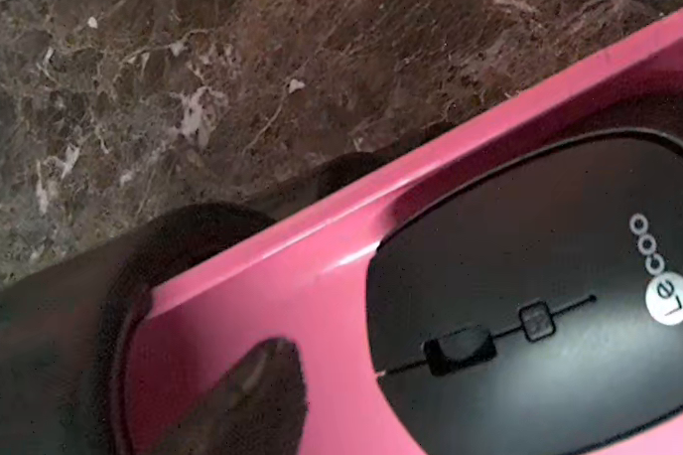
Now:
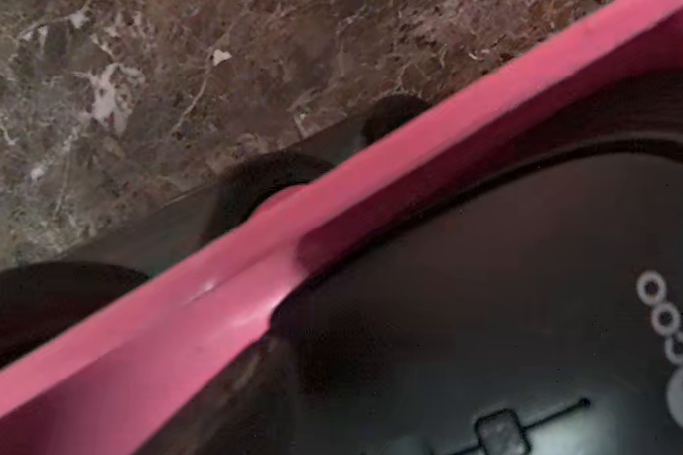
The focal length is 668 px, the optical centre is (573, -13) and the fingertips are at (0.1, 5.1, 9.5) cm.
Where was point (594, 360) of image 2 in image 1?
[599, 270]
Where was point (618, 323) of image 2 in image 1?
[616, 247]
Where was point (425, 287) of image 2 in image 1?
[486, 222]
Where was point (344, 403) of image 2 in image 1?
[425, 303]
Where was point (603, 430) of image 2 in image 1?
[604, 316]
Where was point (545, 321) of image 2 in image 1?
[565, 251]
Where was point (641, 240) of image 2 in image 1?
[633, 193]
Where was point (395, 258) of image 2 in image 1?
[465, 203]
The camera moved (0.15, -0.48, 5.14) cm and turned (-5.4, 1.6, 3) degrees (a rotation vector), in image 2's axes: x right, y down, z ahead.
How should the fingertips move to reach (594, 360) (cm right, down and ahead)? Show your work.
Same point in image 1: (599, 270)
Lens distortion: small
Corrected for the turn = (599, 270) rotated by (5.4, -1.6, -3) degrees = (592, 197)
Disparity in y = 197 - 360 = -163 px
Pixels from centre = 197 - (-13) = 210 px
Depth = (focal length * move down - pixels from centre * move ahead) / disparity = (668 * (-0.48) - 210 * 5.14) / (-163) = (-320.64 - 1079.4) / (-163) = -1400.04 / (-163) = 8.6 cm
Right of the camera ~ 0.3 cm
Down from the camera ~ 4.5 cm
Offset = (right, down, depth) - fingertips = (0.3, 4.5, 8.6) - (0.1, 5.1, 9.5) = (0.2, -0.6, -0.9) cm
Between the fingers? yes
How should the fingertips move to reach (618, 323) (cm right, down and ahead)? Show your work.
Same point in image 1: (616, 247)
Lens distortion: small
Corrected for the turn = (616, 247) rotated by (5.4, -1.6, -3) degrees = (608, 175)
Disparity in y = 175 - 323 = -148 px
Pixels from centre = 175 - (-13) = 188 px
Depth = (focal length * move down - pixels from centre * move ahead) / disparity = (668 * (-0.48) - 188 * 5.14) / (-148) = (-320.64 - 966.32) / (-148) = -1286.96 / (-148) = 8.7 cm
Right of the camera ~ 0.6 cm
Down from the camera ~ 4.1 cm
Offset = (right, down, depth) - fingertips = (0.6, 4.1, 8.7) - (0.1, 5.1, 9.5) = (0.5, -1.0, -0.8) cm
Between the fingers? maybe
